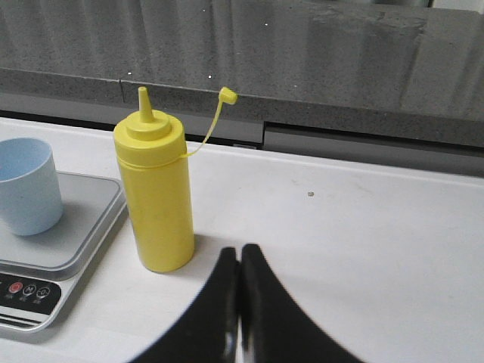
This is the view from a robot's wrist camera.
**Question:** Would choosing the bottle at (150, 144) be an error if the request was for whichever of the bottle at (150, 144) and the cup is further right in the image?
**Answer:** no

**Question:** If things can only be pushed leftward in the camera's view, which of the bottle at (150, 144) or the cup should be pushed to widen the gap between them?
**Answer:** the cup

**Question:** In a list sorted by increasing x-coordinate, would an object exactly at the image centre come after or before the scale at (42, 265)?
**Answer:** after

